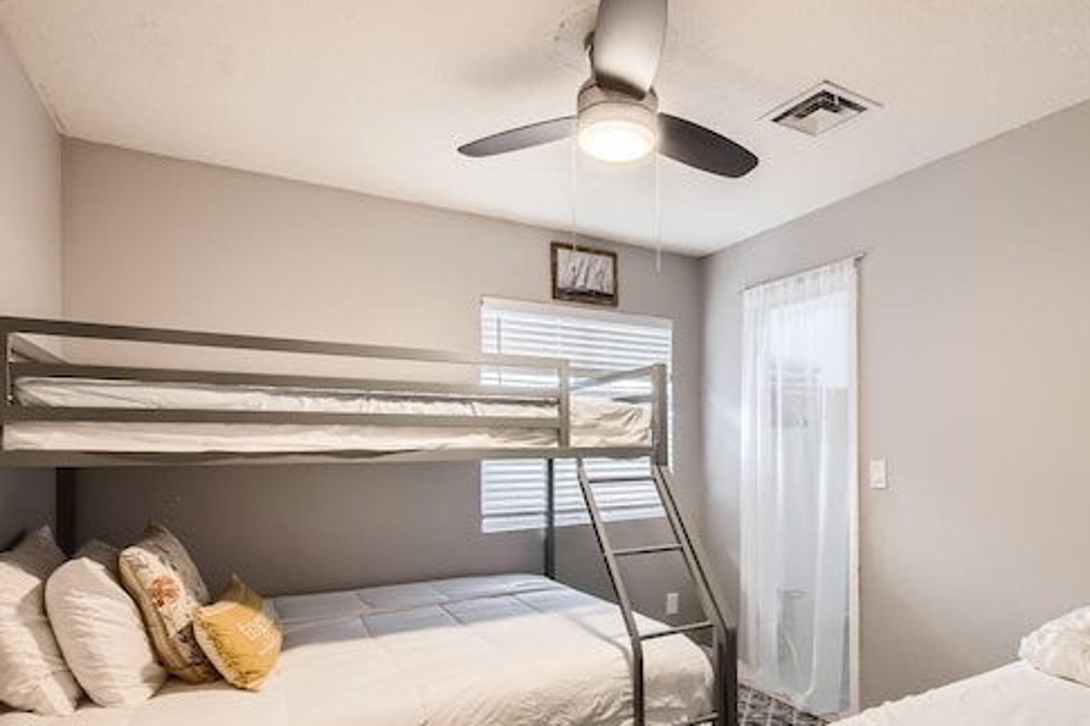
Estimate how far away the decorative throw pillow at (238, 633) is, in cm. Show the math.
Endpoints: (198, 609), (266, 680)
Real size ≈ 27.0 cm
Size in pixels = √((266 − 198)² + (680 − 609)²) = 98 px
Focal length ≈ 640 px
Depth = focal length × real size ÷ size in pixels = 640 × 27.0 ÷ 98 = 176.3 cm
